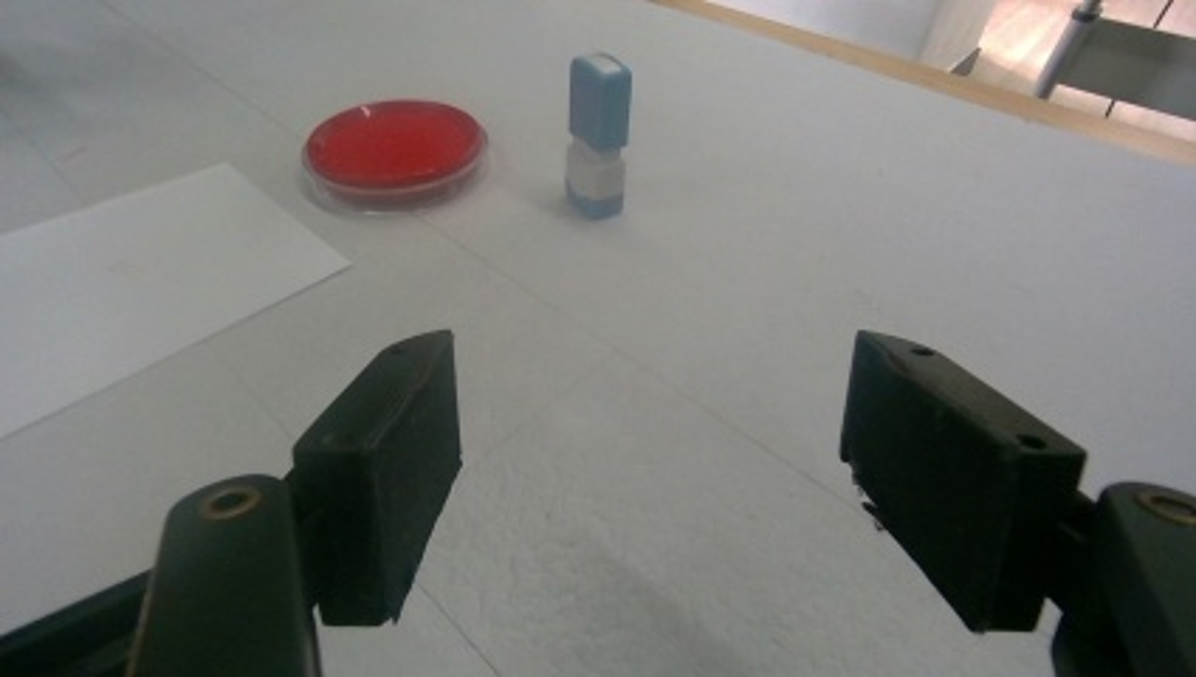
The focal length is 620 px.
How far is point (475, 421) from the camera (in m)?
0.18
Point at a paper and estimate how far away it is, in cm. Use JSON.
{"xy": [128, 283], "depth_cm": 21.9}
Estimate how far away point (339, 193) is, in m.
0.25
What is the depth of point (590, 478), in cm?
16.9
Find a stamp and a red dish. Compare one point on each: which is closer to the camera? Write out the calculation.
Stamp: pixel (599, 133), depth ≈ 23.1 cm
Red dish: pixel (393, 150), depth ≈ 26.9 cm
Depths: 23.1 < 26.9
Answer: stamp
